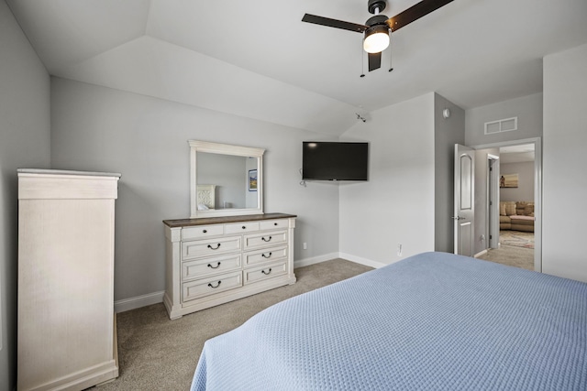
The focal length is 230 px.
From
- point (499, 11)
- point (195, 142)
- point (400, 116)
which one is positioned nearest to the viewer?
point (499, 11)

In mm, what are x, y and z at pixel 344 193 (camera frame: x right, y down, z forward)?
(961, -35, 4426)

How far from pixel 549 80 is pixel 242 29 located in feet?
10.1

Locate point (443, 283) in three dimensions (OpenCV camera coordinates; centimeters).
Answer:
(88, 52, 138)

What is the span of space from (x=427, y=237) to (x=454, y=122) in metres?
1.86

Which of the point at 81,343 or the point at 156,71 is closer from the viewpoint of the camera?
the point at 81,343

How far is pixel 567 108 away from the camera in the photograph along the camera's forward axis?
230cm

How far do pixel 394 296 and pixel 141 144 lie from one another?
2825mm

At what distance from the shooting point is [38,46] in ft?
5.72

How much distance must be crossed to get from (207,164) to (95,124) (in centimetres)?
115

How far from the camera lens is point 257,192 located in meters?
3.48

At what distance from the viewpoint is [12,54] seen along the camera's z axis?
143 centimetres

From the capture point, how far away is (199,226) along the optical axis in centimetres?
252

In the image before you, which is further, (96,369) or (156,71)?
(156,71)

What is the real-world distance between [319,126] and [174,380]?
3704mm

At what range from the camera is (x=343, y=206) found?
445 cm

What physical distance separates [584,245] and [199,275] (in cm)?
379

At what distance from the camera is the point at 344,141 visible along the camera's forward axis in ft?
14.1

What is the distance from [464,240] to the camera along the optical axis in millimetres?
3582

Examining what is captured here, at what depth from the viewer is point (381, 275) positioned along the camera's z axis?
1.49 metres

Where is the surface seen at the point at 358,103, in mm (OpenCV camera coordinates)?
(1018, -1444, 3691)

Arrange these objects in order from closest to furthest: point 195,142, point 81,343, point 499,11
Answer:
point 81,343 < point 499,11 < point 195,142

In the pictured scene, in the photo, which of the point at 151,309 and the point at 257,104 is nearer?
the point at 151,309
